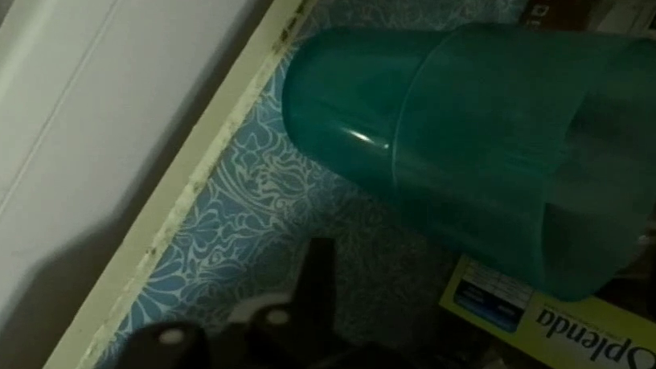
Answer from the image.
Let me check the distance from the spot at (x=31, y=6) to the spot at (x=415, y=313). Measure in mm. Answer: 265
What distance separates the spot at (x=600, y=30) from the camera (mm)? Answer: 313
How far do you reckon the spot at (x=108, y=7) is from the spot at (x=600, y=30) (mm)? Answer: 258
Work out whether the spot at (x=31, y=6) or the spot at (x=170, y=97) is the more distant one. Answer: spot at (x=170, y=97)
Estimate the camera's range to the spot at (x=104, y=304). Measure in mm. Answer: 240
